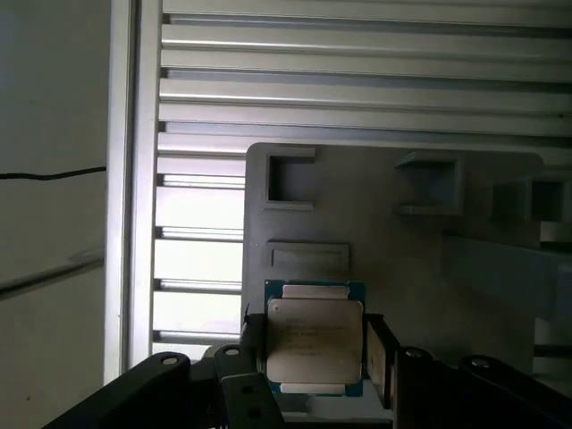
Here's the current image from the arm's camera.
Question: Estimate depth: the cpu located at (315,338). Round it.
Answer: about 16 cm

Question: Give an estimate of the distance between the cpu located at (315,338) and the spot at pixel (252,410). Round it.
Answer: about 8 cm

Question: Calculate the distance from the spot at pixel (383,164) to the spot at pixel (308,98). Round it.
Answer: about 7 cm

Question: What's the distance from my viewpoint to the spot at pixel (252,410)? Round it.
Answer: about 8 cm

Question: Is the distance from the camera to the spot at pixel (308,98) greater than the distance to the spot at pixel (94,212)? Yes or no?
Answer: no

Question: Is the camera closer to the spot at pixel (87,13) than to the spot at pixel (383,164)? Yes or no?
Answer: no

